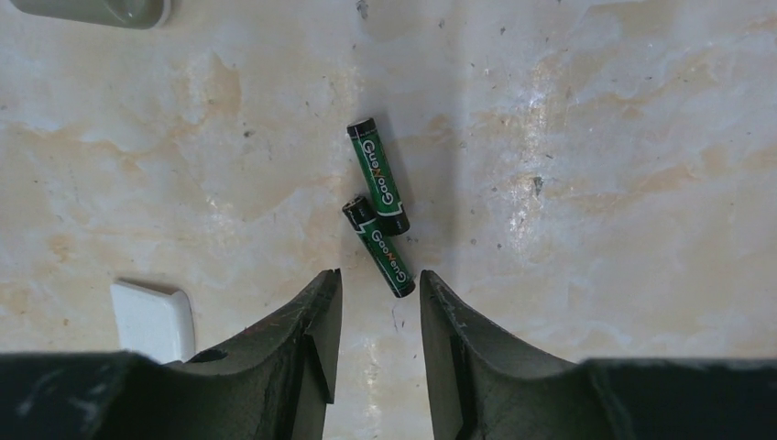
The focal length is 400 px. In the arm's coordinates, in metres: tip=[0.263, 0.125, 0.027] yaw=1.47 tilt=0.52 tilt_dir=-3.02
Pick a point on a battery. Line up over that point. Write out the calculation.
Battery: at (357, 210)
Where the gripper would land: (380, 269)
Gap right in the picture ≈ -0.008 m
Gap up in the picture ≈ 0.024 m
Picture right, in the arm's axes = (cos(yaw), sin(yaw)) = (cos(1.47), sin(1.47)) = (0.101, 0.995)
Picture up, in the arm's axes = (-sin(yaw), cos(yaw)) = (-0.995, 0.101)
Move = gap right × picture right + gap up × picture up = -0.008 × (0.101, 0.995) + 0.024 × (-0.995, 0.101) = (-0.025, -0.006) m
Target = tip + move = (0.263, 0.125) + (-0.025, -0.006) = (0.238, 0.119) m
Length of the move = √((-0.025)² + (-0.006)²) = 0.026 m
Already lined up (within 0.02 m)? 0.026 ≥ 0.02, so no
